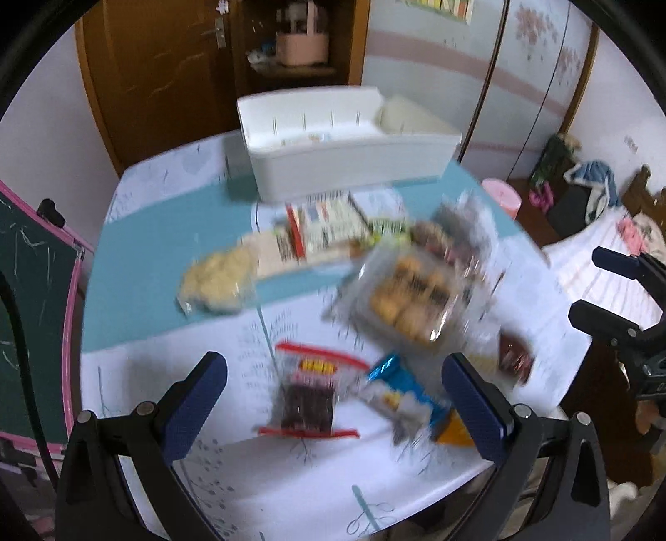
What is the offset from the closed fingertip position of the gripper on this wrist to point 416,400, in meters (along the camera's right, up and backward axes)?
(0.067, -0.058, -0.048)

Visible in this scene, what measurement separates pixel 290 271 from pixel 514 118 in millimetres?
1846

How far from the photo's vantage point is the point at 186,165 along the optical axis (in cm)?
38.4

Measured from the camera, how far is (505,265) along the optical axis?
0.960ft

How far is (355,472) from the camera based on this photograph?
166 mm

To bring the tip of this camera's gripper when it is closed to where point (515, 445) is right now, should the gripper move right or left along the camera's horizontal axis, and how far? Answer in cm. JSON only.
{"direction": "right", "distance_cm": 5.3}

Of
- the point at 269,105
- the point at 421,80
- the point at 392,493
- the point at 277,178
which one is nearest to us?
the point at 392,493

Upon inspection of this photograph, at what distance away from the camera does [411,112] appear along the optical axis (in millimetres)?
394

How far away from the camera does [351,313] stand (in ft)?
0.80

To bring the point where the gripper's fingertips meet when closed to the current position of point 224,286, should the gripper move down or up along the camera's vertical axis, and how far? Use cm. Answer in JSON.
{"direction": "up", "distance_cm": 3.1}

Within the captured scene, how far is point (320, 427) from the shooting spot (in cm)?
16.9

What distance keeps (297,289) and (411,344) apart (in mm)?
122

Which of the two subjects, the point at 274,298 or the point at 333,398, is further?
the point at 274,298

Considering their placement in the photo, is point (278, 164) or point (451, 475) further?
point (278, 164)

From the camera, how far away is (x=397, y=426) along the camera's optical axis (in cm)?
18.9

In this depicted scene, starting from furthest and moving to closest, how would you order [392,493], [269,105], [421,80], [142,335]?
1. [421,80]
2. [269,105]
3. [142,335]
4. [392,493]

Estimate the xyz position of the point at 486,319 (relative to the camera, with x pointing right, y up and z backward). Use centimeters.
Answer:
(17.4, -4.2, -24.7)

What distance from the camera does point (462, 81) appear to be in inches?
32.66

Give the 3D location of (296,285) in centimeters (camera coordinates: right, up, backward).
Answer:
(-3.5, -0.4, -25.9)

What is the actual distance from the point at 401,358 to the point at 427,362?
0.03 meters

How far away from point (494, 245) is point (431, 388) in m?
0.18

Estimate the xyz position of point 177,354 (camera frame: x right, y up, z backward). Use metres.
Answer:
(-0.150, -0.070, -0.210)

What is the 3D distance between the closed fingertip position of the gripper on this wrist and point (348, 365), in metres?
0.10

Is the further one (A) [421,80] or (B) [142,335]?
(A) [421,80]

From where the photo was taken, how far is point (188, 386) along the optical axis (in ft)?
0.26

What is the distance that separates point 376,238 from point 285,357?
0.16 m

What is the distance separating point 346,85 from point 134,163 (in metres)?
1.34
